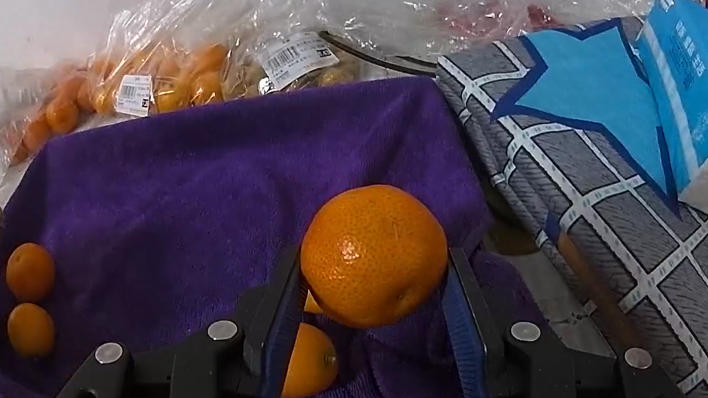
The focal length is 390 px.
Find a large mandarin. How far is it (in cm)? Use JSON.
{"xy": [375, 255], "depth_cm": 9.6}
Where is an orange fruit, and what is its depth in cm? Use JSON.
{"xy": [312, 361], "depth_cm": 12.5}
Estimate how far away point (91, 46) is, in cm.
36.0
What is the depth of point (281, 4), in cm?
30.2
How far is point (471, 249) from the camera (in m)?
0.15
